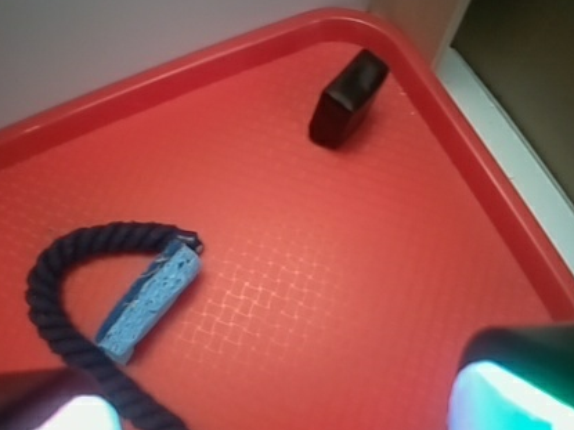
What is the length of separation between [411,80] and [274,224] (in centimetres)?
13.5

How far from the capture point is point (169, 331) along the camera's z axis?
0.26m

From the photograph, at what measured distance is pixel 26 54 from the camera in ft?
0.84

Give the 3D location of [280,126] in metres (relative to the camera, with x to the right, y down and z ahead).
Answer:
(-0.005, -0.058, 0.303)

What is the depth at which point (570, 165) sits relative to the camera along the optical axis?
0.28 metres

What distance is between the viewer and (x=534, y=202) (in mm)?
288

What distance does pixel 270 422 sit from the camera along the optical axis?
238 millimetres

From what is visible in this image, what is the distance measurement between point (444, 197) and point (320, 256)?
0.291 feet

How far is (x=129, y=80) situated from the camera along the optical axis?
298mm

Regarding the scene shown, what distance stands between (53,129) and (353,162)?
7.60 inches

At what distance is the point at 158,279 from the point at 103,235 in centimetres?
5.1

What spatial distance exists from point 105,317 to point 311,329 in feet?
0.39

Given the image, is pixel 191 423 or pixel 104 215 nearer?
pixel 191 423

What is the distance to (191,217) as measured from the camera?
0.918ft

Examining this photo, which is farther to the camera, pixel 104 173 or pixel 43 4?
pixel 104 173

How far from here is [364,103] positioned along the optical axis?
0.26m

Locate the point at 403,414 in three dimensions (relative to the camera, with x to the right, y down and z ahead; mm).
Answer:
(63, 108, 240)

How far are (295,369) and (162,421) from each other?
0.07 m

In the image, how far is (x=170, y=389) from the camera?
0.802 feet

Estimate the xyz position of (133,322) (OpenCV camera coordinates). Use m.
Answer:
(-0.080, 0.056, 0.236)
